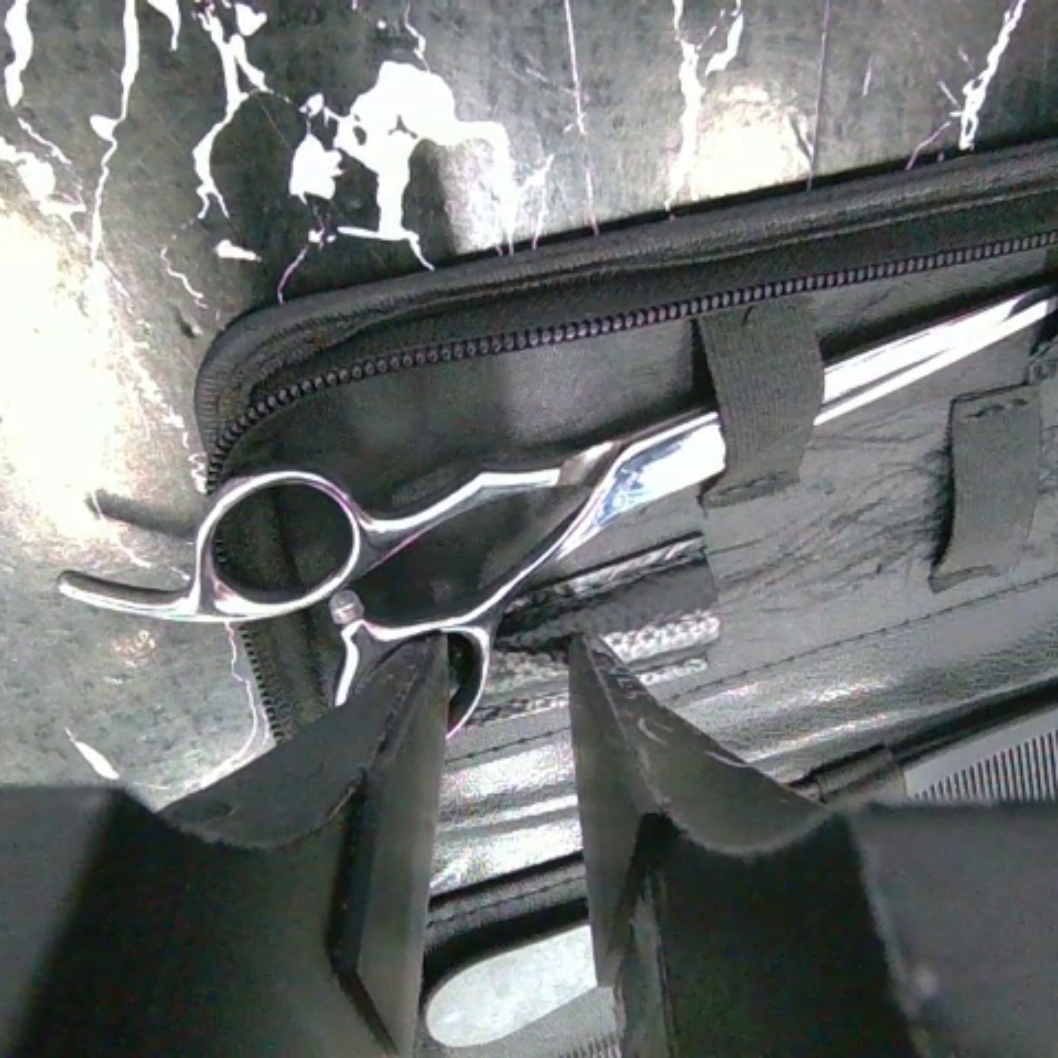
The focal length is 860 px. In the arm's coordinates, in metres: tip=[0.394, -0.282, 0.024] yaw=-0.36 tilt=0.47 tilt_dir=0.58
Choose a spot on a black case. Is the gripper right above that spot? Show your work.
Black case: at (787, 616)
Spot straight below the gripper: (506, 644)
Error right in the picture ≈ 0.058 m
Error up in the picture ≈ -0.005 m (as if seen from straight overhead; perspective puts the point's pixel above the landing spot)
Picture right, in the arm's axes = (cos(yaw), sin(yaw)) = (cos(-0.36), sin(-0.36)) = (0.936, -0.352)
Picture up, in the arm's axes = (-sin(yaw), cos(yaw)) = (0.352, 0.936)
Move = error right × picture right + error up × picture up = 0.058 × (0.936, -0.352) + (-0.005) × (0.352, 0.936) = (0.053, -0.025) m
Goal = tip + move = (0.394, -0.282) + (0.053, -0.025) = (0.447, -0.307) m
Length of the move = √(0.053² + (-0.025)²) = 0.059 m
Lined up (within 0.02 m)? 0.059 ≥ 0.02, so no
